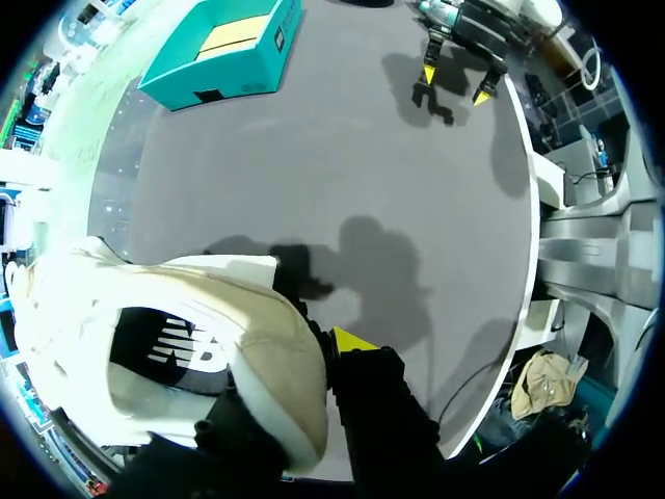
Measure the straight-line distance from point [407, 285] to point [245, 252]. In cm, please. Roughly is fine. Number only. 29
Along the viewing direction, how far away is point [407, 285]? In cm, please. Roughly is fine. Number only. 36
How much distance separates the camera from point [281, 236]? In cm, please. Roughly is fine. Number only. 37
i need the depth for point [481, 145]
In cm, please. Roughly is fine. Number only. 34
